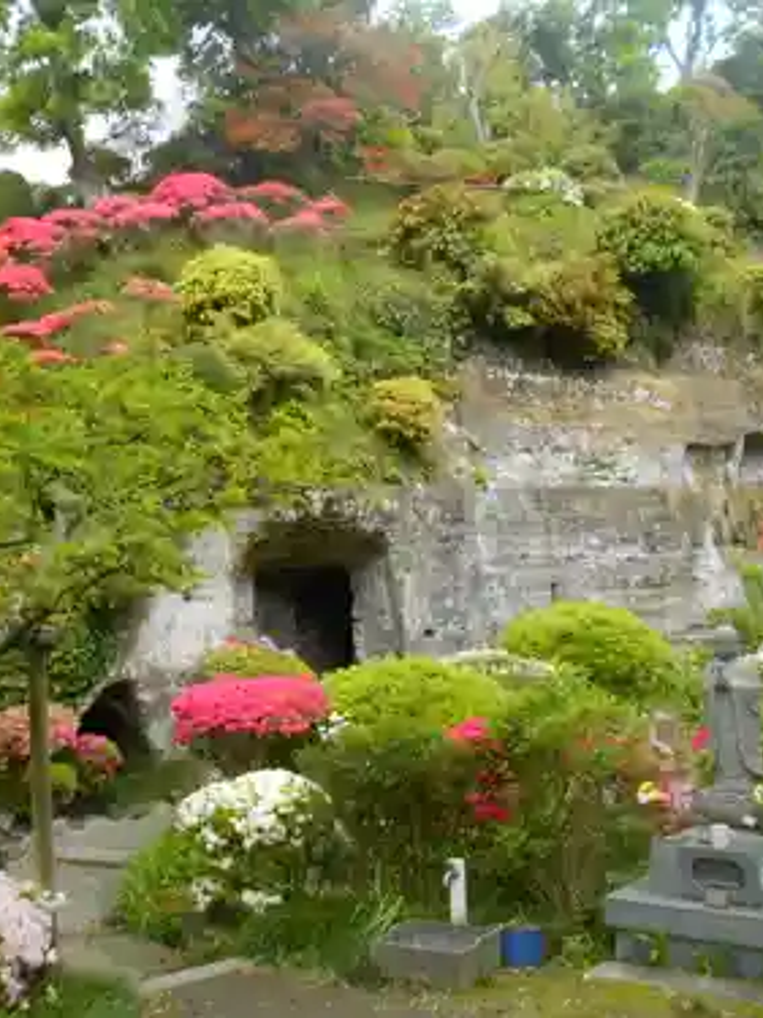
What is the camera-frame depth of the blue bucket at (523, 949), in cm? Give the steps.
Edge pixels: (500, 946), (546, 946)
Real span across the line of sight ≈ 29.5 cm
Span in the image = 546 − 500 = 46 px
Focal length ≈ 1170 px
Distance from the camera = focal length × real span / span in the image = 1170 × 29.5 / 46 = 750.3 cm
